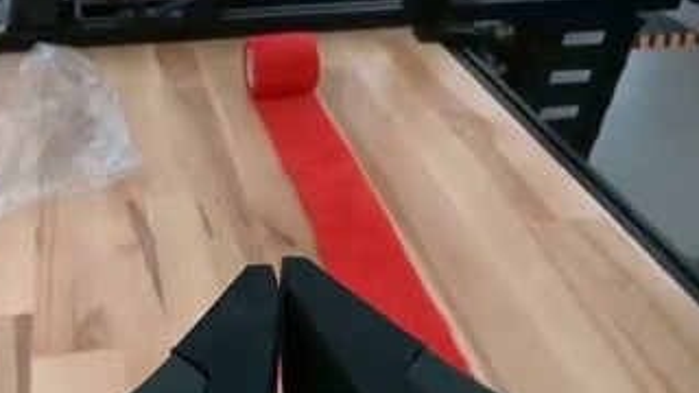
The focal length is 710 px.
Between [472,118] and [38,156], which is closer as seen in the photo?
[38,156]

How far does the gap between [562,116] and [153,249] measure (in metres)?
0.56

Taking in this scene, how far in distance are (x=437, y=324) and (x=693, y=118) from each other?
2.31 metres

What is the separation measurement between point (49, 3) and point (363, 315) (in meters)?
0.60

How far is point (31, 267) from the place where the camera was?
1.272ft

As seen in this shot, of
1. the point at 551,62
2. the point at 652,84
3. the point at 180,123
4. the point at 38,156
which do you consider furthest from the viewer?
the point at 652,84

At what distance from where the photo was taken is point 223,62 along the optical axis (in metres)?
0.62

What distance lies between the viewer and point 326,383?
0.08 m

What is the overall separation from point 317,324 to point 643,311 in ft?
1.27

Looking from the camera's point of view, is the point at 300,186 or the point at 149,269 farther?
the point at 300,186

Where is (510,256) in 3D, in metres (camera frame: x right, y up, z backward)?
(0.094, -0.036, -0.455)

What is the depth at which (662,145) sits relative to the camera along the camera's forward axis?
2291mm

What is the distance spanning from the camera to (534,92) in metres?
0.81

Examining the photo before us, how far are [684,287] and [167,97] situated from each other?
379 millimetres

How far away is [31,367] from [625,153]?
6.943 ft

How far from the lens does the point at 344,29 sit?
2.289ft

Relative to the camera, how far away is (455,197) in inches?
19.55

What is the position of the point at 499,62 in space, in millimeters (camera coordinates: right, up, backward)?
(154, 143, -786)

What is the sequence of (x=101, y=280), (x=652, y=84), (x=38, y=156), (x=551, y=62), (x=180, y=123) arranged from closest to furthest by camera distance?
1. (x=101, y=280)
2. (x=38, y=156)
3. (x=180, y=123)
4. (x=551, y=62)
5. (x=652, y=84)

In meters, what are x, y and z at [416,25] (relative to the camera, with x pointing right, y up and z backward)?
(0.063, 0.169, -0.716)

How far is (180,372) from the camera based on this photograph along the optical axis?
0.219 feet

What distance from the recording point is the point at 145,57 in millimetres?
611

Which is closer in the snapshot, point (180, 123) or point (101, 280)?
point (101, 280)
